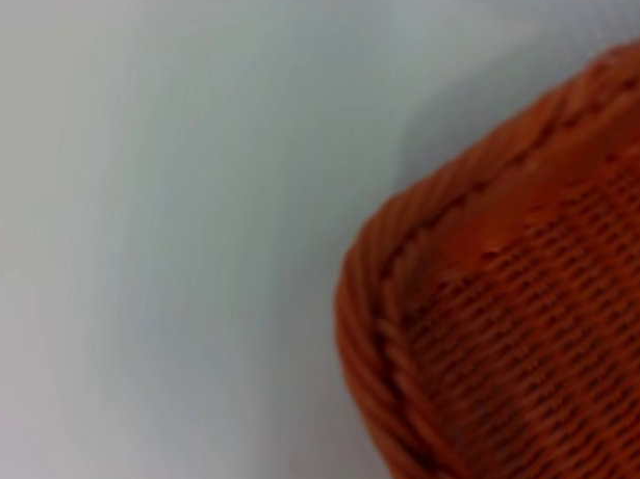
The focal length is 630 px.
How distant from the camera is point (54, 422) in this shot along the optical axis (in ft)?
0.696

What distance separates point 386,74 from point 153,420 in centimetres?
17.4

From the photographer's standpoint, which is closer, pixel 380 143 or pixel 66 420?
pixel 66 420

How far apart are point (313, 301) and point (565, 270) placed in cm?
10.1

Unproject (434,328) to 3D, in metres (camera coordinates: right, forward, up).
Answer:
(0.043, 0.239, -0.034)

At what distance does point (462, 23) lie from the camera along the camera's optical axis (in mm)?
301

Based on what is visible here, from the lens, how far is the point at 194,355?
0.230 metres

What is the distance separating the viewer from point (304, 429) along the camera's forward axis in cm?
23.4

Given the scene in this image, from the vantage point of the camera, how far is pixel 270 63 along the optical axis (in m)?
0.268

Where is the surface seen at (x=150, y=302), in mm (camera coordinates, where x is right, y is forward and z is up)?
(-61, 230, -23)

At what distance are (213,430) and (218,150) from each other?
0.107 metres

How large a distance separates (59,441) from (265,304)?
0.083 metres

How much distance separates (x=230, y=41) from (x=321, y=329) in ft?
0.412

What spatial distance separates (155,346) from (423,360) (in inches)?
3.82

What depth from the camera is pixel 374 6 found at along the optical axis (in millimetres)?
290

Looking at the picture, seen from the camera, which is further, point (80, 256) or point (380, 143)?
point (380, 143)

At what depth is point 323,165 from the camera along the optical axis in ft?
0.862

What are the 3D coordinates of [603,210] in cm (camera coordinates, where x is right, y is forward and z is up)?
(11.6, 26.4, 1.2)

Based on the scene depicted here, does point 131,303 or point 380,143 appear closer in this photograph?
point 131,303

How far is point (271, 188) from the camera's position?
25.3cm

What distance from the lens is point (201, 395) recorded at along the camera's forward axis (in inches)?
8.96
